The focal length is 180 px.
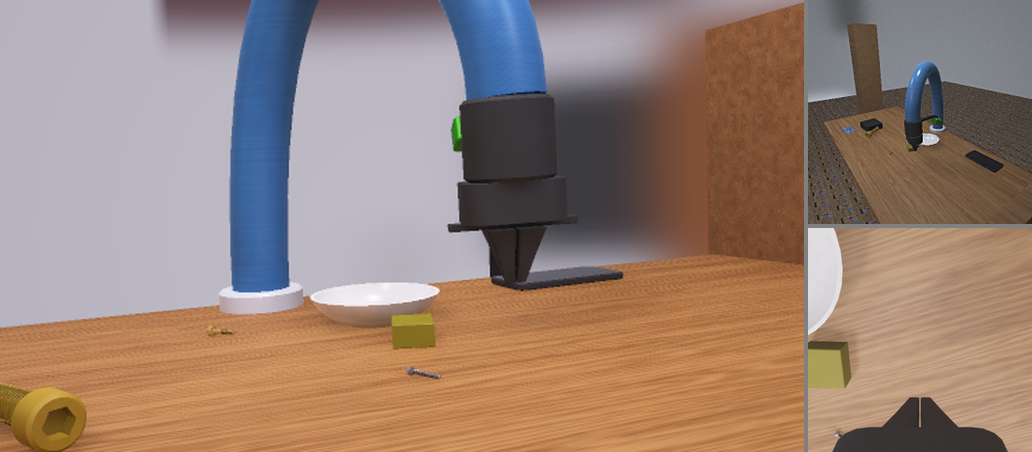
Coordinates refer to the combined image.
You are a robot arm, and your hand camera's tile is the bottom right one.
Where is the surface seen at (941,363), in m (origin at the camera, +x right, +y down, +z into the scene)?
(0.021, 0.023, 0.177)

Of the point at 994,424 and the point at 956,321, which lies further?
the point at 994,424

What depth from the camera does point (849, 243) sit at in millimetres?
138

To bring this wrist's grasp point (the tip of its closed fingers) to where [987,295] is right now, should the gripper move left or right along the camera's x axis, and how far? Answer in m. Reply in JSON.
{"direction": "right", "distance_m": 0.058}

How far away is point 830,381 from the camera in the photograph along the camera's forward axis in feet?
0.523

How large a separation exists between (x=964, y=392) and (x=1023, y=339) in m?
0.078

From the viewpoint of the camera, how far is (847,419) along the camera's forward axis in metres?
0.199

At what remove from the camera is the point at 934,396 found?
0.626 ft

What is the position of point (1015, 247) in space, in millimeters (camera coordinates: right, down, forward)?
(76, -73, 142)

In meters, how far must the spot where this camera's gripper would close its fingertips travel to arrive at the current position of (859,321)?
0.085

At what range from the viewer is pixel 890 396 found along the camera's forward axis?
190 millimetres

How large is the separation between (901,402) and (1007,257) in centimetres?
16.7

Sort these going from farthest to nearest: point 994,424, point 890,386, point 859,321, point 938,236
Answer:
point 994,424 > point 890,386 > point 859,321 > point 938,236

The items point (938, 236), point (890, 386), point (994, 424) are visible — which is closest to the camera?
point (938, 236)

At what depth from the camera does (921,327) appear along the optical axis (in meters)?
0.164

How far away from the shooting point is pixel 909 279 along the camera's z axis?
5.85 inches

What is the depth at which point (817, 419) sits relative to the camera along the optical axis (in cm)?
19.8

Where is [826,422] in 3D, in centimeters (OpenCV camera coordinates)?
(-10.3, 9.1, 19.9)

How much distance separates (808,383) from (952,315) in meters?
0.141

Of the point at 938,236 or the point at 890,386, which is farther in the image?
the point at 890,386

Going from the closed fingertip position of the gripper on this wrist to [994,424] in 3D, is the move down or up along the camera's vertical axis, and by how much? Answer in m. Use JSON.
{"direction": "down", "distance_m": 0.052}

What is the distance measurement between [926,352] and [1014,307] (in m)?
0.089

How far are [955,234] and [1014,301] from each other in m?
0.076

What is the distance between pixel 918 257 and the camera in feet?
0.470

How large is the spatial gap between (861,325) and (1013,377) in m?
0.159

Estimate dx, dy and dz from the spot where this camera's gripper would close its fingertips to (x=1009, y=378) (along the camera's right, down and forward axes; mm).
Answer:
(92, -5, 50)

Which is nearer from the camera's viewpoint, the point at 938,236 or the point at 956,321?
the point at 938,236
